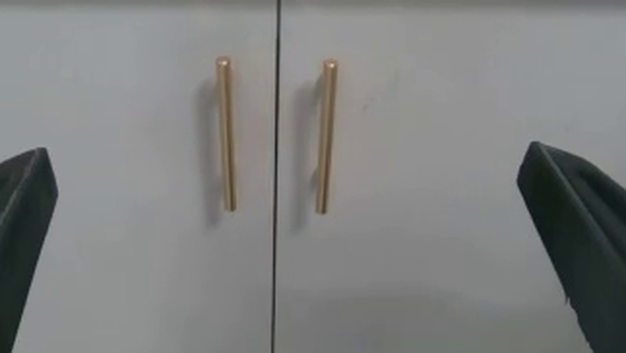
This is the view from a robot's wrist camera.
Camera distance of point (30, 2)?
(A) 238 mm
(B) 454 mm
B
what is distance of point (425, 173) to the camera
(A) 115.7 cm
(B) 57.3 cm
B
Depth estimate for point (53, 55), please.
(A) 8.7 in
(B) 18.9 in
B
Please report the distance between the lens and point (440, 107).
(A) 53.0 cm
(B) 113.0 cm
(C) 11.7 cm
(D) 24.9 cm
A
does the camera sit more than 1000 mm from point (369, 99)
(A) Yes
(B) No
B
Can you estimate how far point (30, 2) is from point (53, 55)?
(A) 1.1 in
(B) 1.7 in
B
